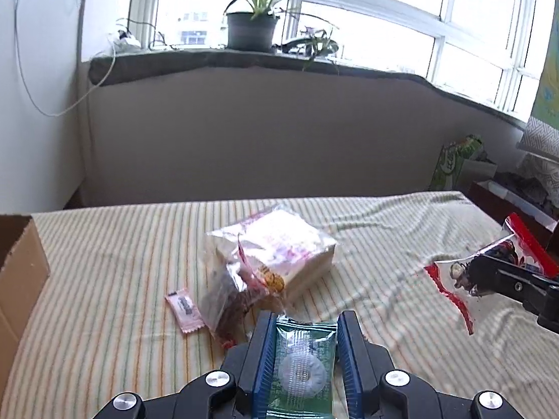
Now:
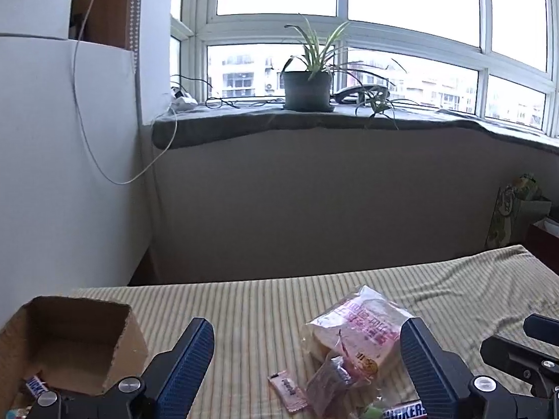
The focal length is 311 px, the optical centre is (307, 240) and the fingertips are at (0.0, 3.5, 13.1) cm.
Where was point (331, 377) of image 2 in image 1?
[223, 286]
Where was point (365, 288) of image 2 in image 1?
[281, 206]
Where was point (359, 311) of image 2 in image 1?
[269, 226]
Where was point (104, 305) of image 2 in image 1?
[8, 219]
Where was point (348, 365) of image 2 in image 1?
[244, 273]
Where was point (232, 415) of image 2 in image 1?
[121, 337]
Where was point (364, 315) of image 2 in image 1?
[275, 231]
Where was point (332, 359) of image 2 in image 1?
[228, 267]
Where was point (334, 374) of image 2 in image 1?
[227, 283]
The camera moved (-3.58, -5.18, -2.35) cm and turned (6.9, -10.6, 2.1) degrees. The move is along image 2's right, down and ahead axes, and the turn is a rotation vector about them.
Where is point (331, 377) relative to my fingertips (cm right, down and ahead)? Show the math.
Match in image 1: (223, 286)
Lens distortion: too large to triangulate
Depth by eye: about 23.2 cm
Right of the camera: about 1.9 cm
Down from the camera: about 11.0 cm
From the fingertips = (right, down, depth) - fingertips = (1.9, 11.0, 23.2) - (0.0, 3.5, 13.1) = (1.9, 7.5, 10.1) cm
Between the fingers? no
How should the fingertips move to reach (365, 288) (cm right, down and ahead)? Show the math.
Match in image 1: (281, 206)
Lens distortion: small
With the camera's turn undone = (281, 206) rotated by (-6.9, 10.6, -2.1) degrees = (338, 244)
Disparity in y = 244 - 288 = -44 px
Pixels from centre = 244 - 240 = 4 px
Depth = (focal length * move down - pixels from centre * move ahead) / disparity = (311 * (-5.18) - 4 * (-2.35)) / (-44) = (-1610.98 - (-9.4)) / (-44) = -1601.58 / (-44) = 36.4 cm
Right of the camera = (x - centre x) * depth / focal length = (365 - 307) * 36.4 / 311 = 6.8 cm
Down from the camera = (y - centre y) * depth / focal length = (288 - 240) * 36.4 / 311 = 5.6 cm
From the fingertips = (right, down, depth) - fingertips = (6.8, 5.6, 36.4) - (0.0, 3.5, 13.1) = (6.8, 2.1, 23.3) cm
Between the fingers? no
